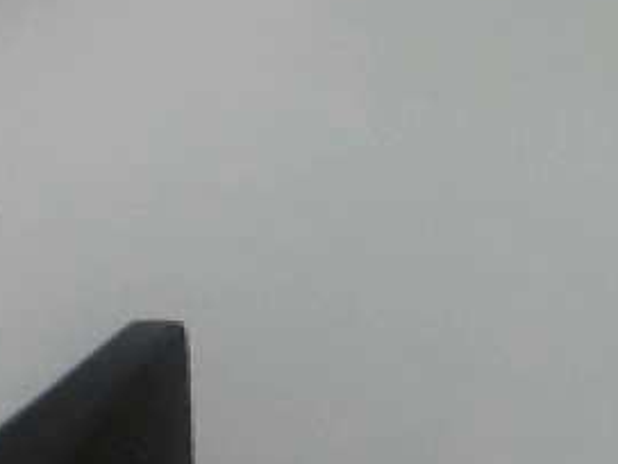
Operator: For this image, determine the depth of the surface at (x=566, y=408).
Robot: 15 in
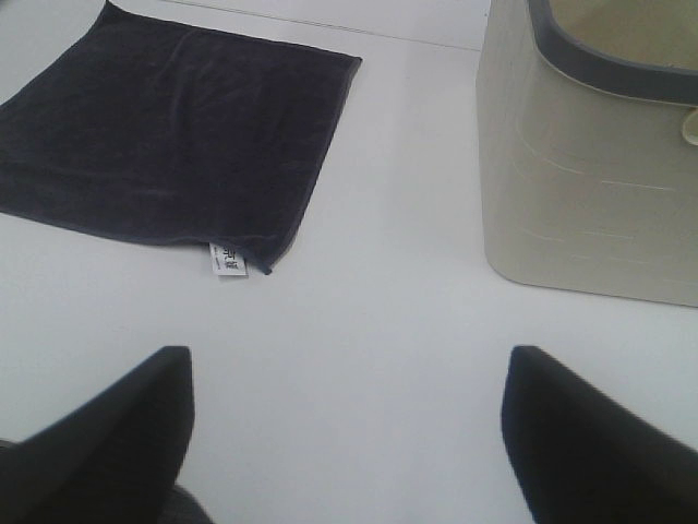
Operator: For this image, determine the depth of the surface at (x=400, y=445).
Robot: 14 in
